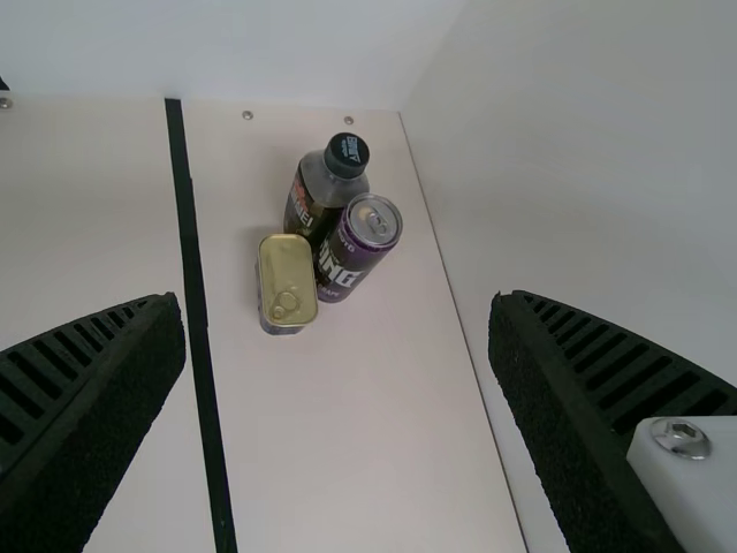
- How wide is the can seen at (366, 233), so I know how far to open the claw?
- 4.9 cm
